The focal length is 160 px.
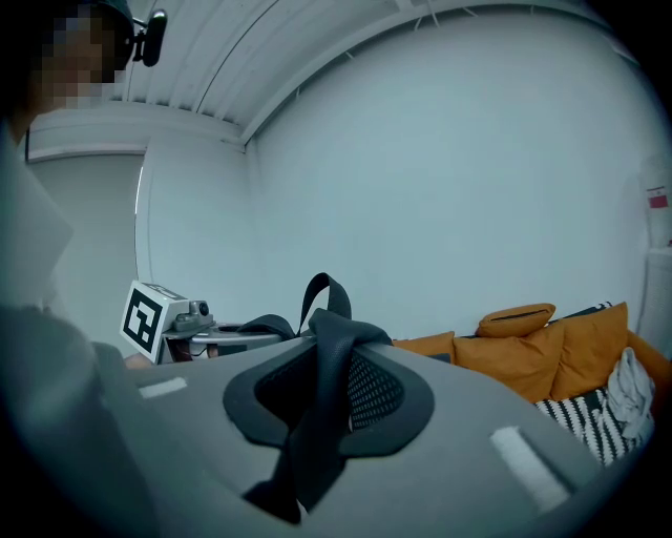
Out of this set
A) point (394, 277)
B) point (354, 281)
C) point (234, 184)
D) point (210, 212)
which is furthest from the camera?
point (234, 184)

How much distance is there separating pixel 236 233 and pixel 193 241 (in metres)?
0.388

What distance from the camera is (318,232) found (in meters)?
1.105

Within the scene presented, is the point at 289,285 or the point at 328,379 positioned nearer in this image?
the point at 328,379

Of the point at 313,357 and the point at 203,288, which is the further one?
the point at 203,288

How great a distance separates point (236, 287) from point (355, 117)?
5.266 ft

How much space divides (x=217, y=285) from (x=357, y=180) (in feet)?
4.295

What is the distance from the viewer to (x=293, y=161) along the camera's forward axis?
118.1 cm

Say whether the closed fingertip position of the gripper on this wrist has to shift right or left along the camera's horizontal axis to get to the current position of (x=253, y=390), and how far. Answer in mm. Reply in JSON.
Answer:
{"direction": "left", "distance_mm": 27}

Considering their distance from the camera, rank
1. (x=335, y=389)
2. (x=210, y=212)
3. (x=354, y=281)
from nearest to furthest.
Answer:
(x=335, y=389) → (x=354, y=281) → (x=210, y=212)

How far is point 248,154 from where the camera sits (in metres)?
1.474

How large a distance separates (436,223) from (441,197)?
0.452 ft

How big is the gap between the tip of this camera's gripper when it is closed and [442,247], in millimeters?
823

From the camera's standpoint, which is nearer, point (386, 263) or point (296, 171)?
point (386, 263)

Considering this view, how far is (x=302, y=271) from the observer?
48.42 inches

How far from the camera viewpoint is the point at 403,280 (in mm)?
835

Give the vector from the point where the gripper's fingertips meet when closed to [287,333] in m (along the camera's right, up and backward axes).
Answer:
(-0.049, -0.025, -0.063)

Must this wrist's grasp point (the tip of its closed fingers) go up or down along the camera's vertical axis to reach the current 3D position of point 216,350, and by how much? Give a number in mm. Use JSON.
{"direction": "down", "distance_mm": 35}

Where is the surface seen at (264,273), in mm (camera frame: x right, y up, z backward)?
(-699, -83, -1470)

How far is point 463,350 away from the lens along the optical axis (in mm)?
532

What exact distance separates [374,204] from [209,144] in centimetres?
179.2

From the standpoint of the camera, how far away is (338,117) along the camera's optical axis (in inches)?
36.08

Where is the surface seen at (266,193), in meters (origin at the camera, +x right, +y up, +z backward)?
(-0.672, 0.689, -1.389)

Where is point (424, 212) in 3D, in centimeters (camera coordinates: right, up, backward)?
(45.7, 27.0, -73.5)

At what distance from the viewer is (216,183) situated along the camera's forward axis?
1211 mm

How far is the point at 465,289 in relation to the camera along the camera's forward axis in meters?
0.662

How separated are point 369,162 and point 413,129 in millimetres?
323
